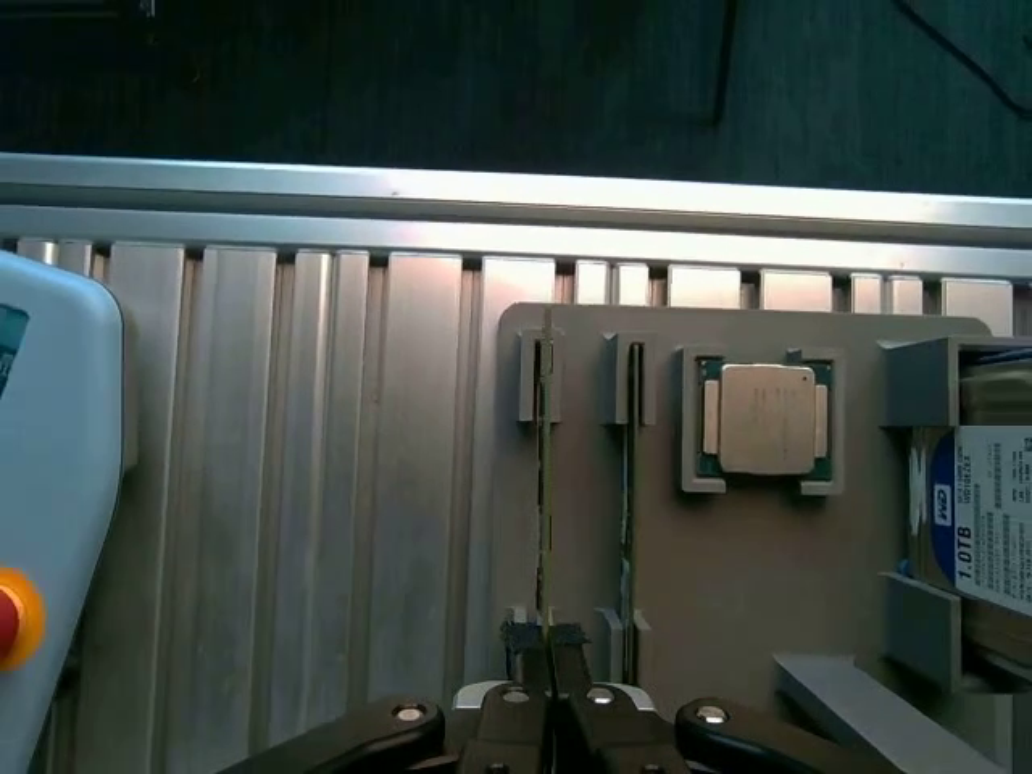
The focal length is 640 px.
Does the square metal CPU chip measure less than 2 cm from side to side? Answer: Nope
